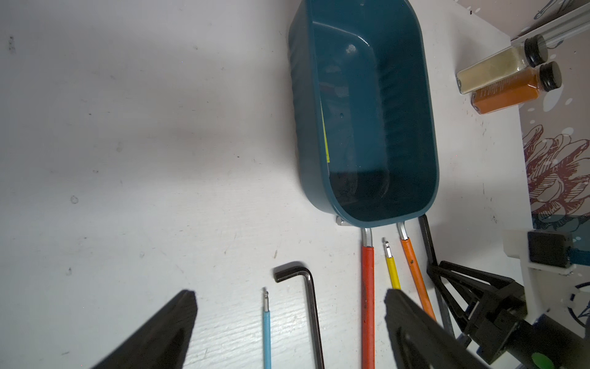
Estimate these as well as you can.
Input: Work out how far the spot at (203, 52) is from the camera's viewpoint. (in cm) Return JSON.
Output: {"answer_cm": 20.3}
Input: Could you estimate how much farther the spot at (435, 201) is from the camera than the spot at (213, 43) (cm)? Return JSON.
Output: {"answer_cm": 13.7}
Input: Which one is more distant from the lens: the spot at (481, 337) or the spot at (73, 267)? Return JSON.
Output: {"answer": "spot at (481, 337)"}
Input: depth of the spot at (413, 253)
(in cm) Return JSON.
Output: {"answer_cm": 29.6}
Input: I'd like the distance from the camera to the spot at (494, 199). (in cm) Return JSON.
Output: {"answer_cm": 43.4}
